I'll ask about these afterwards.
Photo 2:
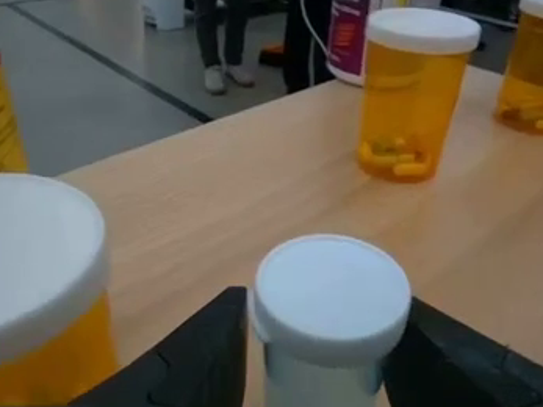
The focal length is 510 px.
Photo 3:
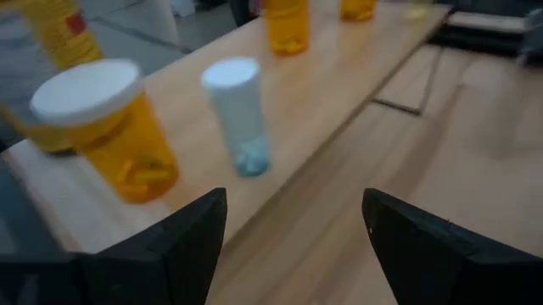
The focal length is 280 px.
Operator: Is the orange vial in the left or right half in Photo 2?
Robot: right
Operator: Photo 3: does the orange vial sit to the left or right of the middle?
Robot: left
